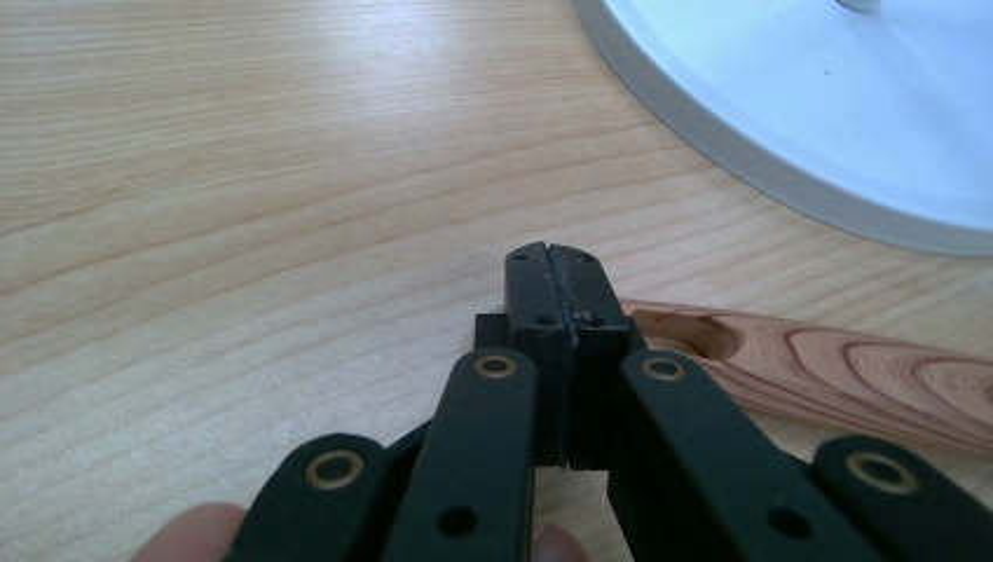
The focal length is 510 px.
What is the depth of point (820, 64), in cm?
16.2
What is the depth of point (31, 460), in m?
0.084
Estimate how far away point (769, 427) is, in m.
0.102
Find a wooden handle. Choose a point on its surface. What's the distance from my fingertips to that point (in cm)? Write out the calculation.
Where the fingertips would meet: at (542, 290), depth ≈ 11.2 cm
Wooden handle: at (900, 392), depth ≈ 10.0 cm
Forward = object depth - fingertip depth = 10.0 - 11.2 = -1.2 cm
Right of the fingertips ≈ 7.0 cm
Down from the fingertips ≈ 2.0 cm
Distance = √(forward² + right² + down²) = √((-1.2)² + 7.0² + 2.0²) = 7.4 cm
